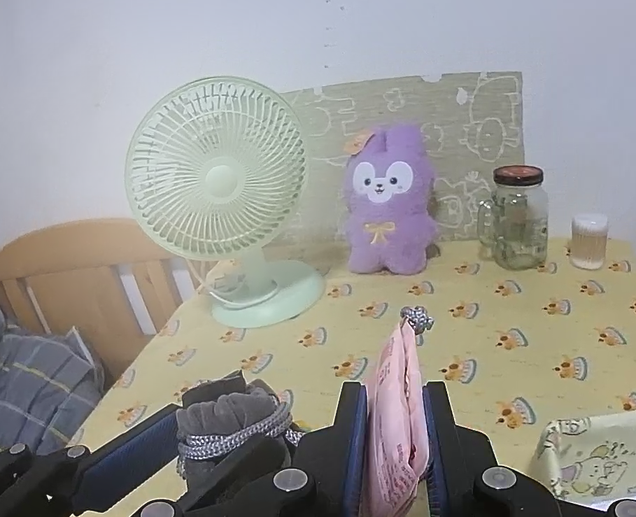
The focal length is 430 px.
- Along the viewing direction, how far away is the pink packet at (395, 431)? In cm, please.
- 9.5 cm
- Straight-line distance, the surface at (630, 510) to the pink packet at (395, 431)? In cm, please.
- 5.7 cm
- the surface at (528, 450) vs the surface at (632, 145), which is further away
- the surface at (632, 145)
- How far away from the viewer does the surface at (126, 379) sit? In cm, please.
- 51.0 cm
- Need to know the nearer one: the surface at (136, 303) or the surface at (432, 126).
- the surface at (432, 126)
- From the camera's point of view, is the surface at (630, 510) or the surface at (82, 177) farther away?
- the surface at (82, 177)
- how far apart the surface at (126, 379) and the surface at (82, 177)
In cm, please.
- 56.0 cm
